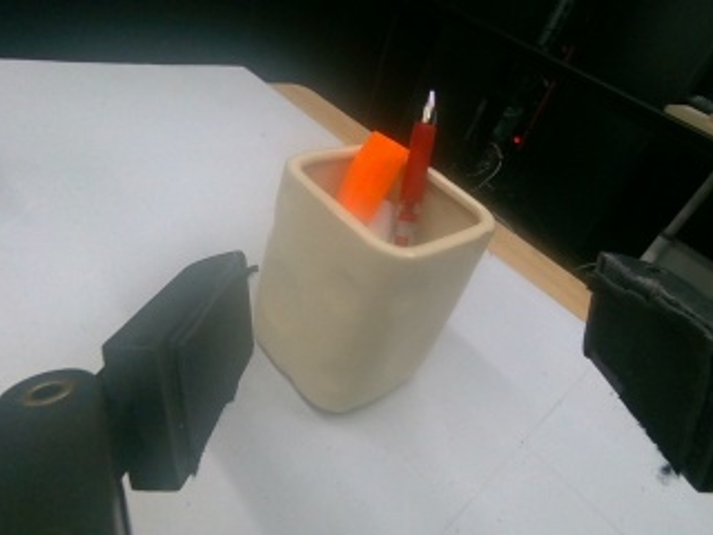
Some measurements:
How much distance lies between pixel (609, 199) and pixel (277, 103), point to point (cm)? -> 131.1cm
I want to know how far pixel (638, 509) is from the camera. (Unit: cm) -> 25.1cm
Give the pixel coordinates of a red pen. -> (415, 168)
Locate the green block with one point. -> No green block in view
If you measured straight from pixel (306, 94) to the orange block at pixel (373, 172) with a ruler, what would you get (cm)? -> 45.8cm
